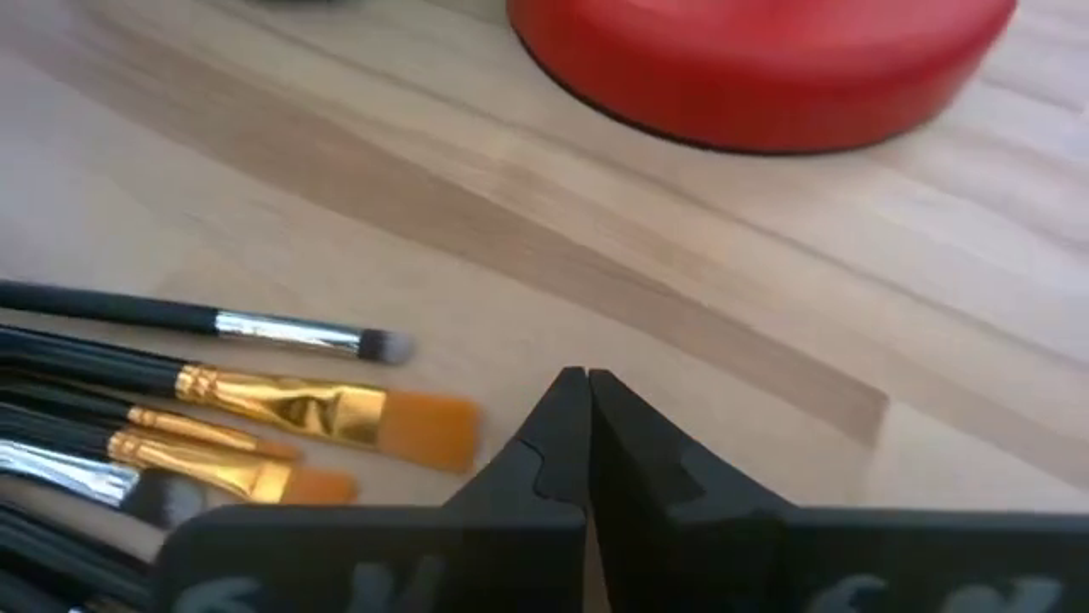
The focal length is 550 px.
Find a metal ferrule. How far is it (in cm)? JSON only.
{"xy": [240, 324], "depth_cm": 11.8}
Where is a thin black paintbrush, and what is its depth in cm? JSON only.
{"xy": [380, 346], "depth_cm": 11.5}
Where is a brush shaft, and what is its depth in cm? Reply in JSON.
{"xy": [51, 355], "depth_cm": 11.4}
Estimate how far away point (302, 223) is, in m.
0.134
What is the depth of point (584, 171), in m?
0.141
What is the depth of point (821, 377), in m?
0.113
